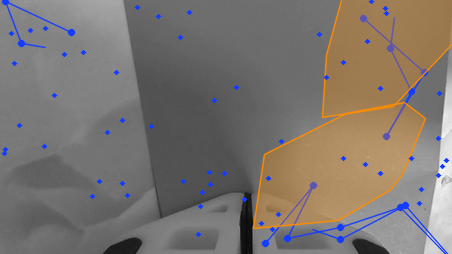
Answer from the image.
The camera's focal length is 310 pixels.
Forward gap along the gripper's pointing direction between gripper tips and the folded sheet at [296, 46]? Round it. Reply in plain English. Roughly 0.02 m ahead of the tips.
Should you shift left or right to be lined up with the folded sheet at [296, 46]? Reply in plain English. Right, as far as I can tell.
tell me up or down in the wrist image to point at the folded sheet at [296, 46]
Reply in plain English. It's up.
